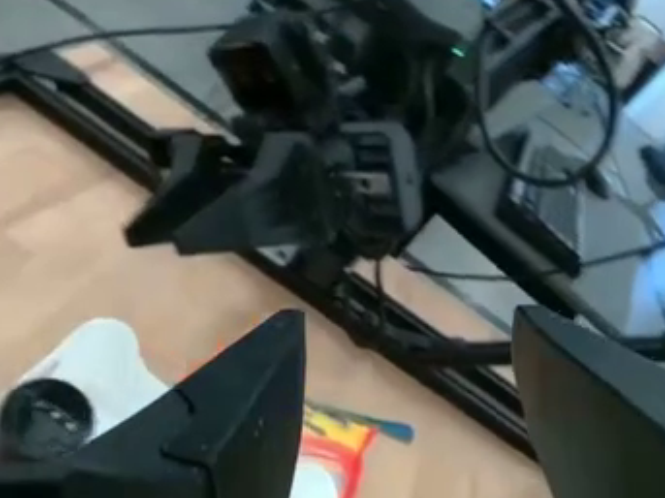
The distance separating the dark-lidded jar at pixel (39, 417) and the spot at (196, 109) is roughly 231.5cm.
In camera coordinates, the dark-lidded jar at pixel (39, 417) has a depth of 30.3cm.
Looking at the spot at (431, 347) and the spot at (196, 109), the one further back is the spot at (196, 109).
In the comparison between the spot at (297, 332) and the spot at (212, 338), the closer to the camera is the spot at (297, 332).
